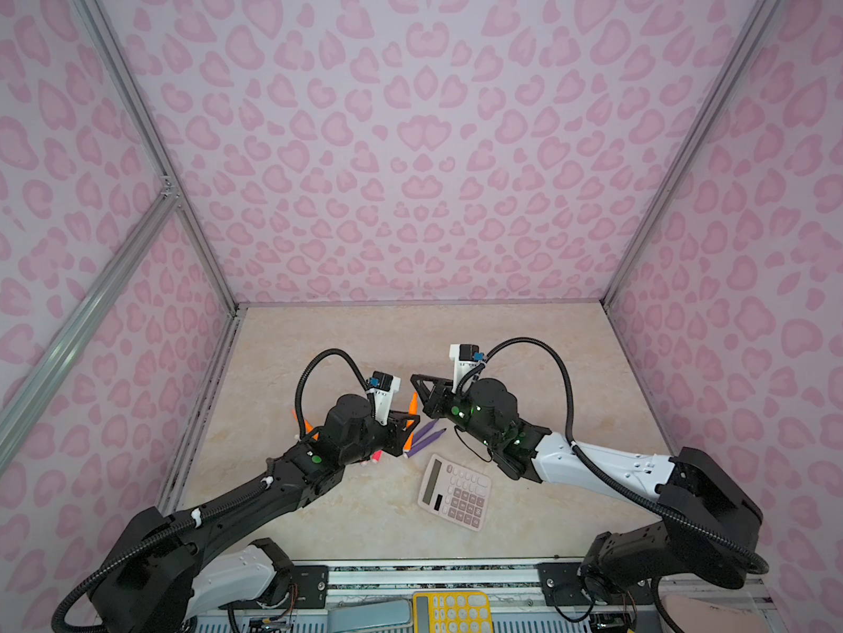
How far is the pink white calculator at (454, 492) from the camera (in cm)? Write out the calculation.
Physical size ≈ 11.7 cm
Endpoints: (443, 518), (465, 466)
Size in pixels = √((465 - 443)² + (518 - 466)²) = 56 px
Focal length ≈ 390 px
Depth = focal length × physical size / size in pixels = 390 × 11.7 / 56 = 81.5 cm
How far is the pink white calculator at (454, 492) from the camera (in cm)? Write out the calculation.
Physical size ≈ 15.1 cm
Endpoints: (422, 478), (487, 506)
Size in pixels = √((487 - 422)² + (506 - 478)²) = 71 px
Depth = focal length × physical size / size in pixels = 390 × 15.1 / 71 = 82.9 cm
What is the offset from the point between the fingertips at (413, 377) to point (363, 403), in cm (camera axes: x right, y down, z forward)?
-8.7, 2.6, -15.1
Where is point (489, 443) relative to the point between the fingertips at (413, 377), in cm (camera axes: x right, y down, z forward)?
12.2, 9.6, -13.2
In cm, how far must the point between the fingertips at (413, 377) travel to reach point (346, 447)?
22.5
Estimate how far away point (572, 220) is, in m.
1.052
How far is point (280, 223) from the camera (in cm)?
105.6
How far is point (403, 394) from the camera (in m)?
0.724
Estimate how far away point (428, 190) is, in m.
0.989
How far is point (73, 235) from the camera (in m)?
0.685
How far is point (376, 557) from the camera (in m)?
0.789
